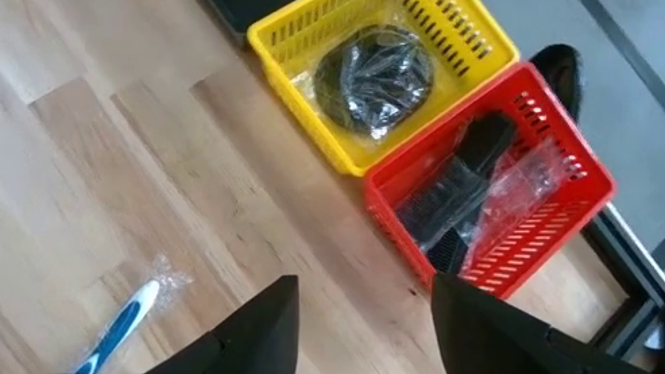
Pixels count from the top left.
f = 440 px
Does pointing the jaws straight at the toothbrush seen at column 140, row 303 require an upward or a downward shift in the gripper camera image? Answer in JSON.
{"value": "down"}
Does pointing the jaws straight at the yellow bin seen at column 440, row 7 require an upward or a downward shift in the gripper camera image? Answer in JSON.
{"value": "up"}
